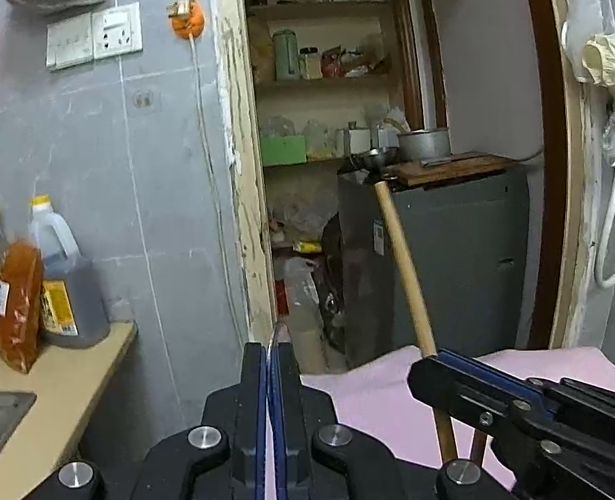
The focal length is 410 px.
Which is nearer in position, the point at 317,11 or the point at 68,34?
the point at 68,34

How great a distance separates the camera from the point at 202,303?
2.303 feet

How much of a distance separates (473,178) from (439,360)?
109.4 cm

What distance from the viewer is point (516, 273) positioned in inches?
47.44

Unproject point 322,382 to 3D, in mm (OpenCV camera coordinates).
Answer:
(20, 163, 490)

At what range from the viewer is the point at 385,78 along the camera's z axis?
1.923 metres

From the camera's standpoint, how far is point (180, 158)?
2.071 ft

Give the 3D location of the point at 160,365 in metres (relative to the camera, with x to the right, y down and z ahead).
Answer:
(-0.273, 0.219, 0.722)

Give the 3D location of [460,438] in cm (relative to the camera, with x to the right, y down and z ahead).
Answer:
(15.9, 18.9, 36.9)

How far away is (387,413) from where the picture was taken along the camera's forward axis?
0.412 metres

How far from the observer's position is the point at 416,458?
0.351 metres

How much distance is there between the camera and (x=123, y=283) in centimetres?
67.1

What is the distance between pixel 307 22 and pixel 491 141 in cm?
108.8

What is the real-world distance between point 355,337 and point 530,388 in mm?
1491

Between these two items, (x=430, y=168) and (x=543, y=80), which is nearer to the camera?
(x=543, y=80)

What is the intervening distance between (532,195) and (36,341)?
4.380 feet

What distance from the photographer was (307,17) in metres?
1.824

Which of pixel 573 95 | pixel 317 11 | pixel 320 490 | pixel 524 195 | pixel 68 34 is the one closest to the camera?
pixel 320 490

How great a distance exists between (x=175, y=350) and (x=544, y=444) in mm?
708

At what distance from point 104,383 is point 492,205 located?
3.571 feet

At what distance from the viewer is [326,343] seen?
71.33 inches

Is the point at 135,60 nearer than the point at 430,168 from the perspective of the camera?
Yes

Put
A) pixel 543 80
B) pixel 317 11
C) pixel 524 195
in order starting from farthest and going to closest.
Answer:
pixel 317 11 → pixel 524 195 → pixel 543 80
